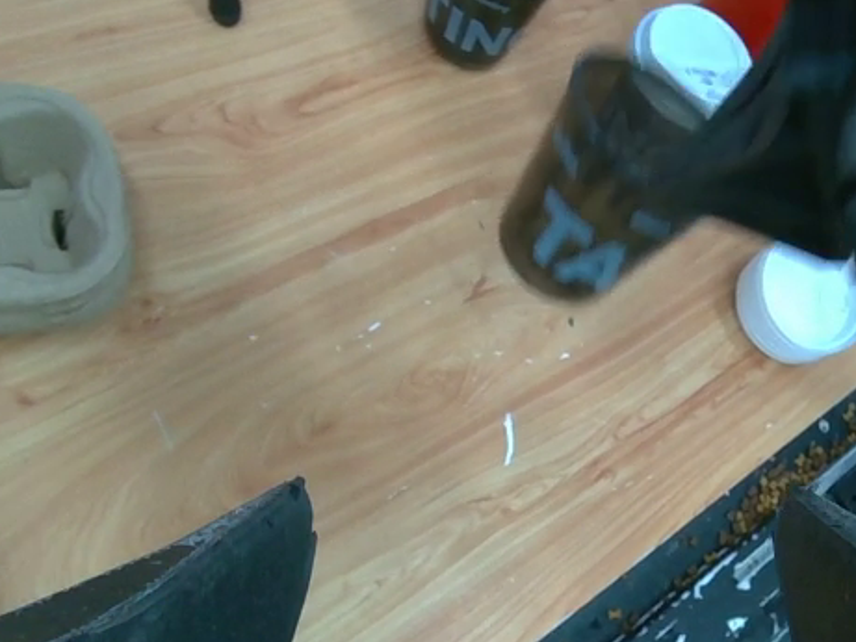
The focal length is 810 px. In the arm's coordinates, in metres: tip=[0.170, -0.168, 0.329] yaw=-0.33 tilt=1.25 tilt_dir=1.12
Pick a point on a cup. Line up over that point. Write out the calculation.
Cup: at (583, 225)
Going straight down, the gripper lands at: (325, 618)
Error right in the image ≈ 0.066 m
Error up in the image ≈ 0.148 m
Image right, in the arm's axes = (cos(yaw), sin(yaw)) = (cos(-0.33), sin(-0.33)) = (0.946, -0.324)
Image up, in the arm's axes = (-sin(yaw), cos(yaw)) = (0.324, 0.946)
Move = error right · image right + error up · image up = 0.066 · (0.946, -0.324) + 0.148 · (0.324, 0.946) = (0.110, 0.119) m
Target = tip + move = (0.170, -0.168) + (0.110, 0.119) = (0.280, -0.049) m
Distance to move = √(0.110² + 0.119²) = 0.162 m
Already lined up (within 0.02 m)? 0.162 ≥ 0.02, so no
